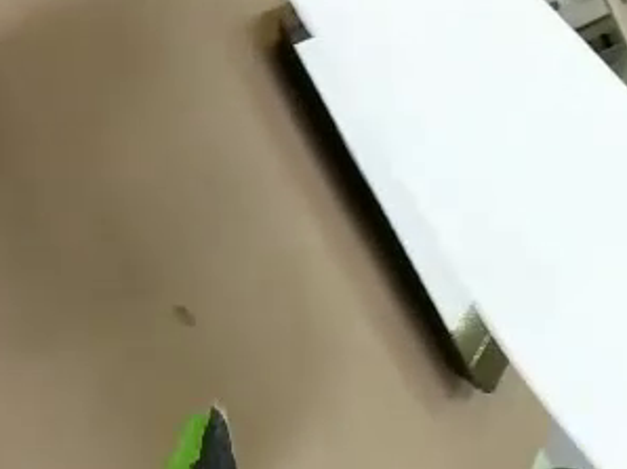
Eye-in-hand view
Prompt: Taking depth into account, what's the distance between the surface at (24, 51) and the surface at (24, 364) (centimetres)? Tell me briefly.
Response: I get 19 cm.

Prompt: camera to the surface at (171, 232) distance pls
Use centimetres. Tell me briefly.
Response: Estimated at 49 cm.

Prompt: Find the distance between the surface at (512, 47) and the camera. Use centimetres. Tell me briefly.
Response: It's about 35 cm away.

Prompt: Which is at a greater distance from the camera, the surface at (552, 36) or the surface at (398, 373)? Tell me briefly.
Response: That would be the surface at (398, 373).

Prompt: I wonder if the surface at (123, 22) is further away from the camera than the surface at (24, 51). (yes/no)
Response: Yes.

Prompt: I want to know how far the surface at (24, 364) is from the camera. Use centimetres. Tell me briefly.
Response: Approximately 38 cm.

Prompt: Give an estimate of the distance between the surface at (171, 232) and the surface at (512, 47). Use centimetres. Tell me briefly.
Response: Straight line: 25 cm.

